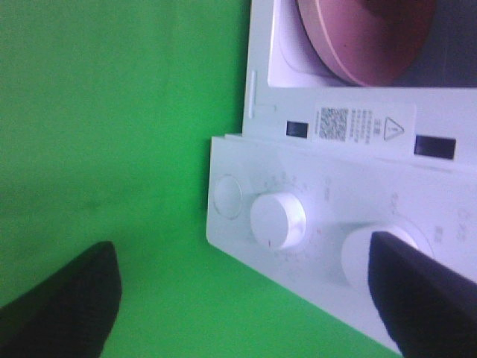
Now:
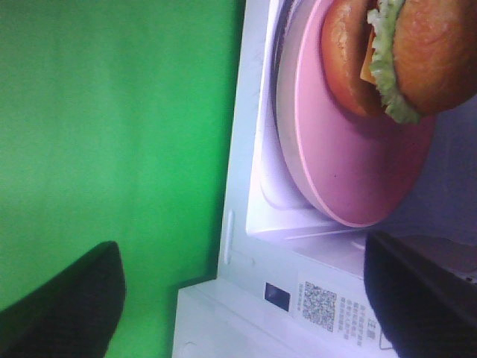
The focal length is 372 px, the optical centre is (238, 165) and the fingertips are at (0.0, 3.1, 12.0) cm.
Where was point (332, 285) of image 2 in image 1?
[345, 102]
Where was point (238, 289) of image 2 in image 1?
[262, 133]
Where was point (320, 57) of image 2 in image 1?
out of view
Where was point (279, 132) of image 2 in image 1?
out of view
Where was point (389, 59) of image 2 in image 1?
out of view
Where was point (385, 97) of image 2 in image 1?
out of view
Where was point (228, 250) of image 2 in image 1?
[252, 107]
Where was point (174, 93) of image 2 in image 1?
out of view
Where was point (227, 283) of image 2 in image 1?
[252, 132]
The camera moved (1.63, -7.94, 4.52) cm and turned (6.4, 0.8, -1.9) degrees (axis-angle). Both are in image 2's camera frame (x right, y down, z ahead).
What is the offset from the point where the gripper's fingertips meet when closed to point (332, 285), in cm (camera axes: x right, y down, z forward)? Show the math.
In image 1: (345, 102)
Lens distortion: small
Corrected for the turn = (345, 102) rotated by (-6.4, -0.8, 1.9) degrees = (339, 148)
Disparity in y = 148 − 285 = -137 px
Pixels from centre = 148 − 165 = -17 px
Depth = (focal length × move down − pixels from centre × move ahead) / disparity = (372 × (-7.94) − (-17) × 4.52) / (-137) = (-2953.68 − (-76.84)) / (-137) = -2876.84 / (-137) = 21.0 cm
Right of the camera = (x − centre x) × depth / focal length = (332 − 238) × 21.0 / 372 = 5.3 cm
Down from the camera = (y − centre y) × depth / focal length = (285 − 165) × 21.0 / 372 = 6.8 cm
From the fingertips = (right, down, depth) − fingertips = (5.3, 6.8, 21.0) − (0.0, 3.1, 12.0) = (5.3, 3.7, 9.0) cm
Would the fingertips close on that exact spot? no
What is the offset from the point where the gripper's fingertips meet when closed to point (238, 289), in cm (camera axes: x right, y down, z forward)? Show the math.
In image 1: (262, 133)
Lens distortion: small
Corrected for the turn = (262, 133) rotated by (-6.4, -0.8, 1.9) degrees = (257, 175)
Disparity in y = 175 − 289 = -114 px
Pixels from centre = 175 − 165 = 10 px
Depth = (focal length × move down − pixels from centre × move ahead) / disparity = (372 × (-7.94) − 10 × 4.52) / (-114) = (-2953.68 − 45.2) / (-114) = -2998.88 / (-114) = 26.3 cm
Right of the camera = (x − centre x) × depth / focal length = (238 − 238) × 26.3 / 372 = 0.0 cm
Down from the camera = (y − centre y) × depth / focal length = (289 − 165) × 26.3 / 372 = 8.8 cm
From the fingertips = (right, down, depth) − fingertips = (0.0, 8.8, 26.3) − (0.0, 3.1, 12.0) = (0.0, 5.7, 14.3) cm
Would the fingertips close on that exact spot? no
